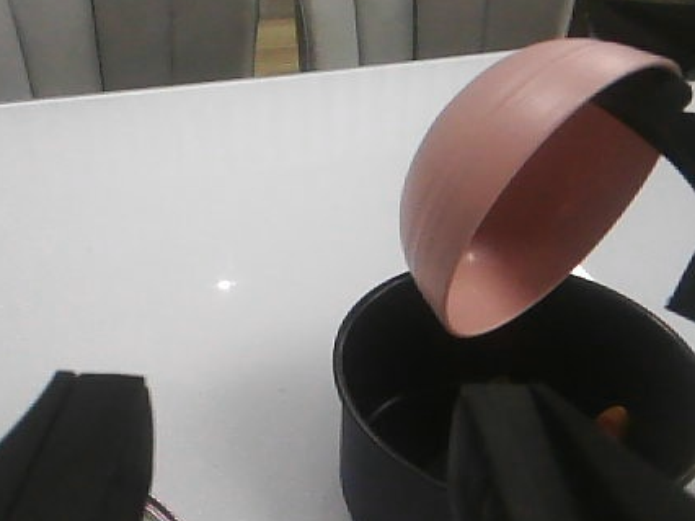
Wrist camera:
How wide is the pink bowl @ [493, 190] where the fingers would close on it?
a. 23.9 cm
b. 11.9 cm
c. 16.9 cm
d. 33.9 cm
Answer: b
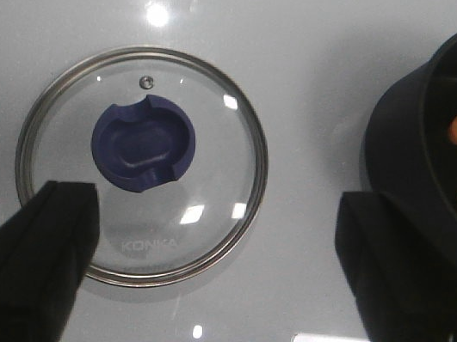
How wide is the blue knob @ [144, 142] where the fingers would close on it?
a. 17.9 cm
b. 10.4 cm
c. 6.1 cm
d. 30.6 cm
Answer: c
